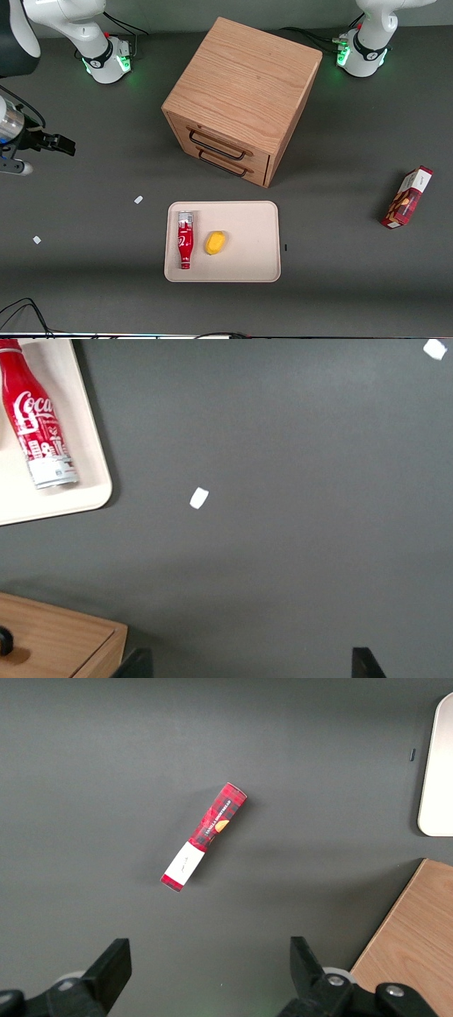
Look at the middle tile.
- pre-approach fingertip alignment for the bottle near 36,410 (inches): left: 11.3 / up: 7.0
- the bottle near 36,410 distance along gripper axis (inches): 11.5
